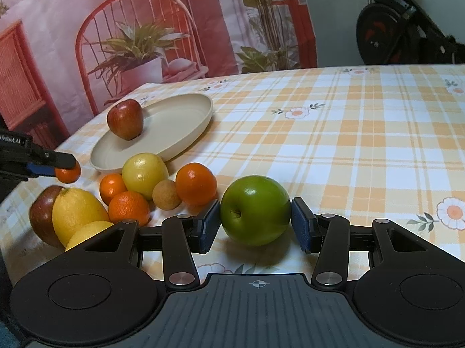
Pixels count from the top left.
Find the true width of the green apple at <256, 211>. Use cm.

Approximately 3.8cm

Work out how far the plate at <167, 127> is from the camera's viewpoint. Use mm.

Approximately 354mm

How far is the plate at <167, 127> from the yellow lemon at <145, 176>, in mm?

Approximately 154mm

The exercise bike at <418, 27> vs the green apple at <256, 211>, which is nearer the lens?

The green apple

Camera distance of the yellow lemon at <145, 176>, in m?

Approximately 0.214m

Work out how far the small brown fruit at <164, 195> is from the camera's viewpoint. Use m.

Approximately 0.204m

